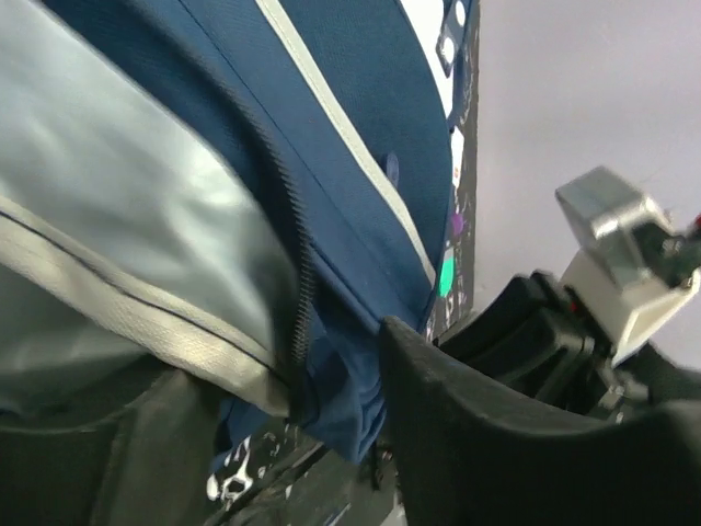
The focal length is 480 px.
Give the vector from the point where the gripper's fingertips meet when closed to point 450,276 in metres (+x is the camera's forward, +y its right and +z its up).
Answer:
(0.478, 0.144, 0.001)

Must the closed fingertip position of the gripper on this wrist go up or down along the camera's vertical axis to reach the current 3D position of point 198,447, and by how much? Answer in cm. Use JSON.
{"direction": "down", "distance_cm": 2.6}

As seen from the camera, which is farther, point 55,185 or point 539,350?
point 539,350

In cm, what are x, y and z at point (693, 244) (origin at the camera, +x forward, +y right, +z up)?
(18.5, 12.6, 0.7)

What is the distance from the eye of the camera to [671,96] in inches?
23.69

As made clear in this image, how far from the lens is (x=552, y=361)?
0.700ft

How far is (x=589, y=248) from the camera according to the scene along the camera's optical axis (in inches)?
8.17

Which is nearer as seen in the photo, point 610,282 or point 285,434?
point 610,282

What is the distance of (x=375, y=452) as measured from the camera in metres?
0.460

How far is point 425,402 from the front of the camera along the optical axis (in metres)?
0.095

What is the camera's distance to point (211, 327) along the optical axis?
0.099 meters

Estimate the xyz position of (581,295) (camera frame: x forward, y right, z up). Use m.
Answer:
(0.230, 0.107, -0.015)

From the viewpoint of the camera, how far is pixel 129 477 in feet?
0.224

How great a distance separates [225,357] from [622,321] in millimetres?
173

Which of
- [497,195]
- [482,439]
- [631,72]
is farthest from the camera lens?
[497,195]

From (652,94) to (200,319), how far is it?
2.253ft

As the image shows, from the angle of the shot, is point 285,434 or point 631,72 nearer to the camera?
point 285,434

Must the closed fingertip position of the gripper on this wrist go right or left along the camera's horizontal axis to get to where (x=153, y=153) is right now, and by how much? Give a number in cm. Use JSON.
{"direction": "left", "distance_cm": 2.5}

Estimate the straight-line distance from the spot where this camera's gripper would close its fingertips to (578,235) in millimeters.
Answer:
132

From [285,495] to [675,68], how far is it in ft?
2.113

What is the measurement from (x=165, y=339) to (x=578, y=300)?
0.655 feet

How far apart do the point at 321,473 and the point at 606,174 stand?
0.998 feet

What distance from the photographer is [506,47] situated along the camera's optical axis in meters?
0.681

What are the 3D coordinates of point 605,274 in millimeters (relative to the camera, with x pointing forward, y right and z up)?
(212, 109, -5)

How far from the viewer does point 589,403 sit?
0.684 ft

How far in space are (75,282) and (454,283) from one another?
0.586 metres

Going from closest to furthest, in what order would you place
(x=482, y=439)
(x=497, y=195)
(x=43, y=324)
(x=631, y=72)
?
(x=482, y=439) → (x=43, y=324) → (x=631, y=72) → (x=497, y=195)
